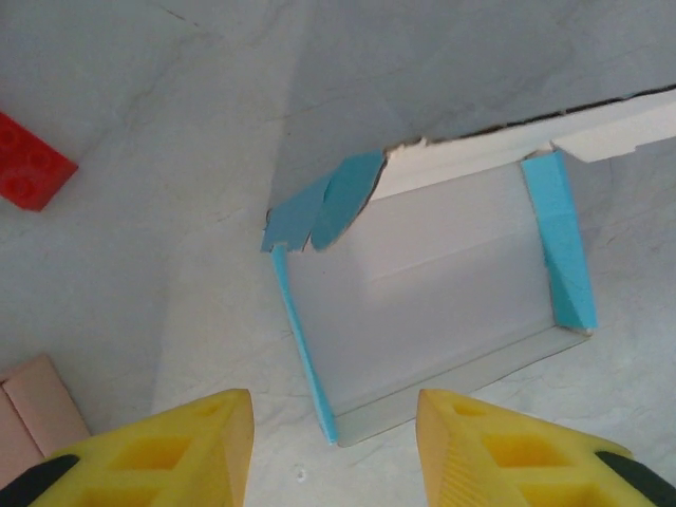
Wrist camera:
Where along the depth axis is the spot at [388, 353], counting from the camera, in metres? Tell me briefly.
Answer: I'd estimate 0.275 m.
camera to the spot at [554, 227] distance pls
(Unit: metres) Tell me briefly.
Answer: Close to 0.293 m.
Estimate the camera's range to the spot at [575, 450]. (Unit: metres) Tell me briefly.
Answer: Somewhere near 0.064 m.
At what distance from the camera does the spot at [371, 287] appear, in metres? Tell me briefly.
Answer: 0.270 m, roughly.
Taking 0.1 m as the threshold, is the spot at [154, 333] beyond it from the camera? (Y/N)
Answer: Y
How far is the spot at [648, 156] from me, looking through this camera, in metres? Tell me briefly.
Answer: The camera is 0.337 m from the spot at [648, 156].
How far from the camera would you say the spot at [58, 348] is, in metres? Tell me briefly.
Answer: The spot at [58, 348] sits about 0.219 m away.
